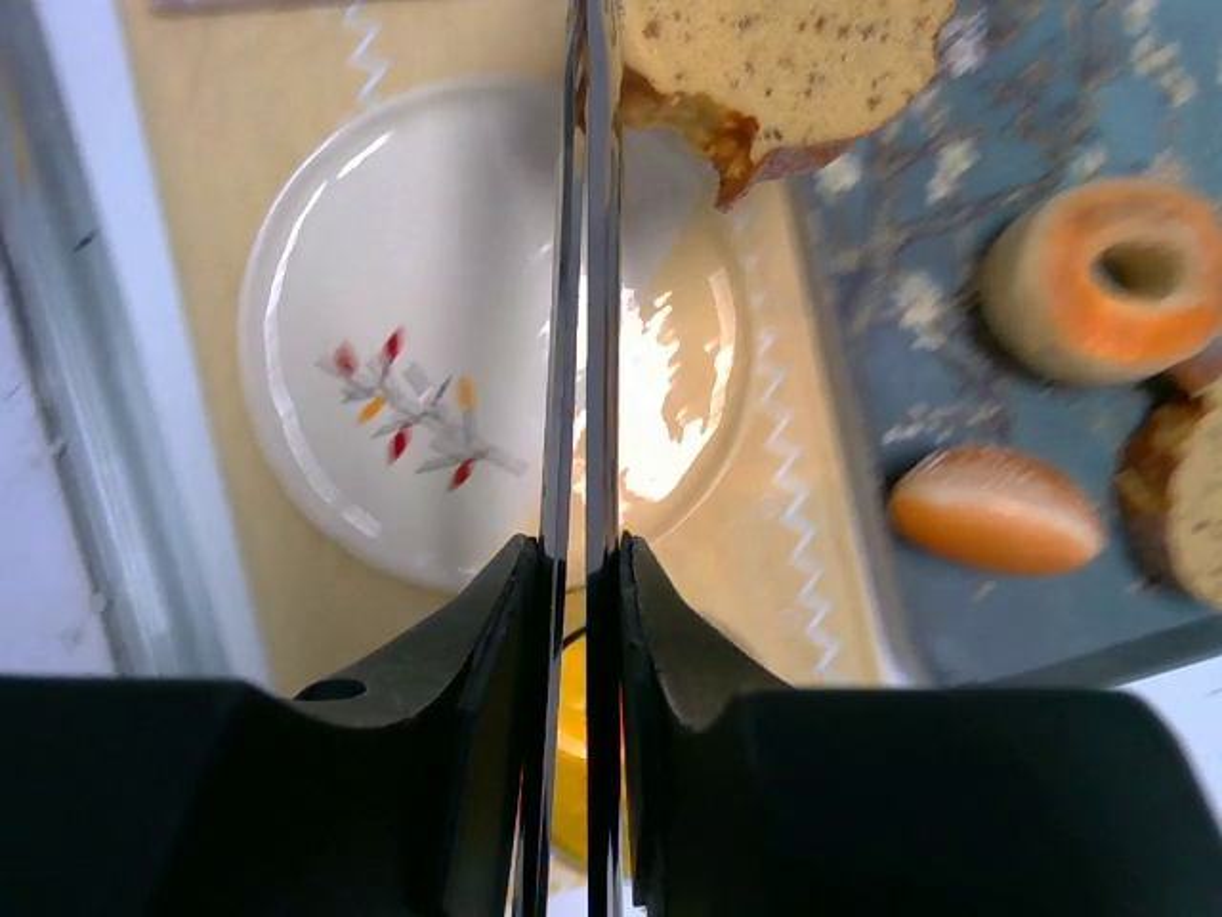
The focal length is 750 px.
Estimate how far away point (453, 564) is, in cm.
30.3
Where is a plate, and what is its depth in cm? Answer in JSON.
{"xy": [396, 287], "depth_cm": 30.0}
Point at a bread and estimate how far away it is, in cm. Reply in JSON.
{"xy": [990, 507], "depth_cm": 28.3}
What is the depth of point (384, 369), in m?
0.300
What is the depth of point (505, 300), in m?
0.305
